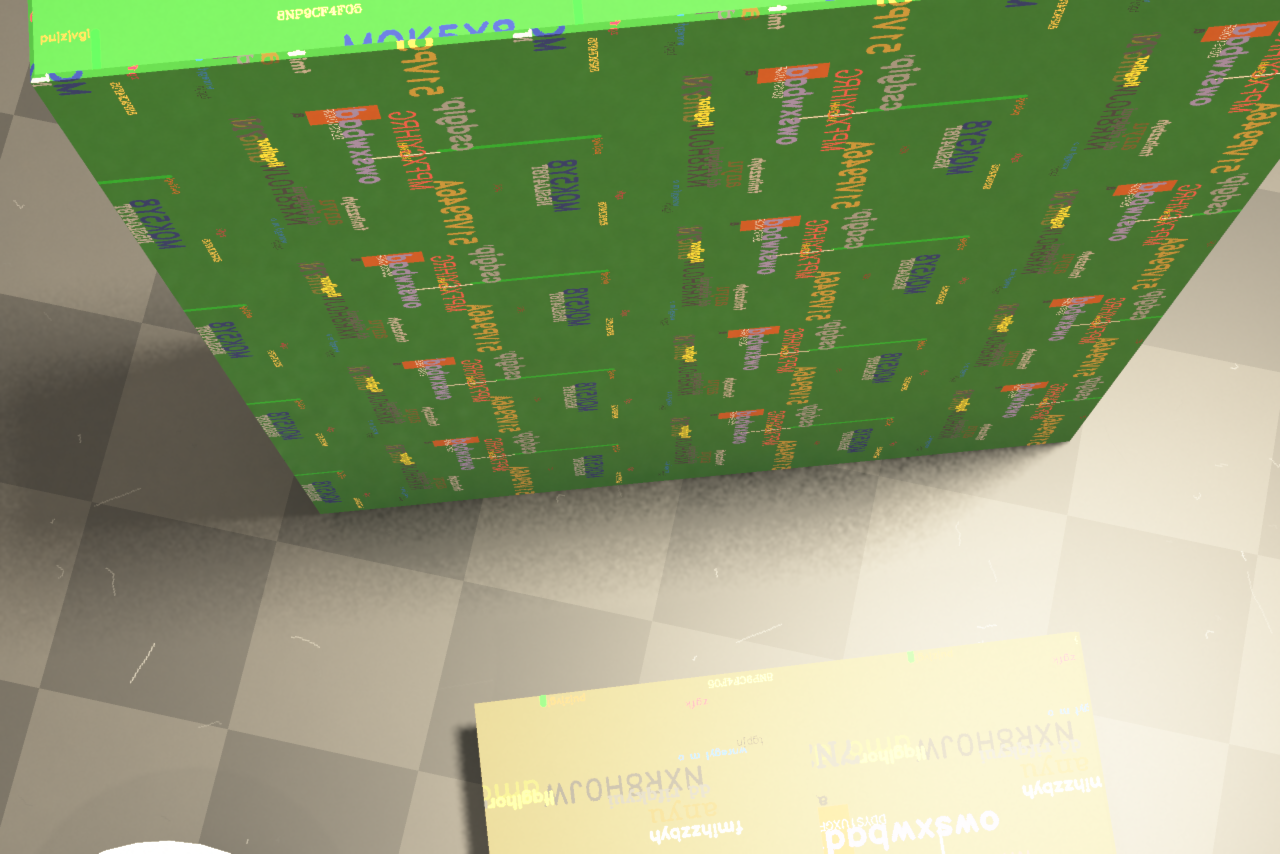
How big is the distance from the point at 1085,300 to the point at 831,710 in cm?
13.1

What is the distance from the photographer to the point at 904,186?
0.384 metres

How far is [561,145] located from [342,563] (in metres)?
0.249

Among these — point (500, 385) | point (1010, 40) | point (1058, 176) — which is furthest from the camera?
point (500, 385)

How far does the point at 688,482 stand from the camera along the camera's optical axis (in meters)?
0.583

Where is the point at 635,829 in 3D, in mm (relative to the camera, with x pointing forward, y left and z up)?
(534, 1, -95)

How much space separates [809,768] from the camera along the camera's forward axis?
0.538 metres

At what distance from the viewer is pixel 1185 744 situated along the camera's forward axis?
1.857 ft

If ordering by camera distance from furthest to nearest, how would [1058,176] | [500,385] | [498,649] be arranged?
[498,649] → [500,385] → [1058,176]

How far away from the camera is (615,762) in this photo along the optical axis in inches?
21.19

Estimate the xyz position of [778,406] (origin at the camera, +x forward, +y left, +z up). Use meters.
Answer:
(0.520, -0.032, 0.005)

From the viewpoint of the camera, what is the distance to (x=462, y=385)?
0.477 meters

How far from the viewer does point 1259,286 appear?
595 millimetres

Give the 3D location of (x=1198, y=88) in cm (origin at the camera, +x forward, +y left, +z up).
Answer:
(35.4, -8.7, 5.3)

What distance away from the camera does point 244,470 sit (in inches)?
23.00

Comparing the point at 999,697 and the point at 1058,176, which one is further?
the point at 999,697

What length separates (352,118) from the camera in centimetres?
33.2

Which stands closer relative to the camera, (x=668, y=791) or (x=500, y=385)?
(x=500, y=385)

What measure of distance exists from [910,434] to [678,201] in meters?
0.193

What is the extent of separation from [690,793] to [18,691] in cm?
17.3

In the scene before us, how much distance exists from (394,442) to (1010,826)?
17.0cm

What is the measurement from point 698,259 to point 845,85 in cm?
7.8

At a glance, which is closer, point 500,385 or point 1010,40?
point 1010,40
